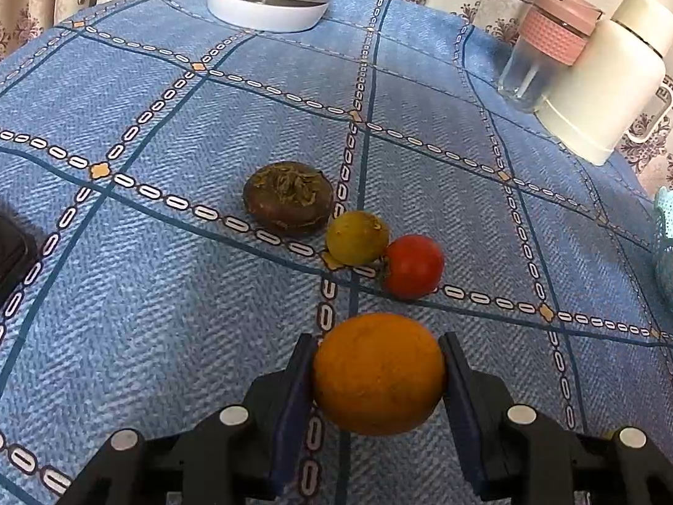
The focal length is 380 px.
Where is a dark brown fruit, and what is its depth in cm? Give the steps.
Position in the image: (290, 199)
Endpoints: (243, 197), (332, 197)
Apparent size = 332 − 243 = 89 px
True size ≈ 4.1 cm
Distance from the camera = focal length × true size ÷ apparent size = 380 × 4.1 ÷ 89 = 17.5 cm
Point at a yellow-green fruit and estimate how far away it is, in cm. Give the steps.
Position in the image: (355, 235)
Endpoints: (325, 238), (388, 238)
Apparent size = 388 − 325 = 63 px
True size ≈ 2.7 cm
Distance from the camera = focal length × true size ÷ apparent size = 380 × 2.7 ÷ 63 = 16.3 cm
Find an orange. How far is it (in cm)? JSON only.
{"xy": [379, 374], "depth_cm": 9.3}
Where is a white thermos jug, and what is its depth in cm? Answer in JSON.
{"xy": [598, 96], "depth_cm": 39.2}
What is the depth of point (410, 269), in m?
0.16
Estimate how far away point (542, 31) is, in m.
0.37
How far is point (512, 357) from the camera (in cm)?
17.0
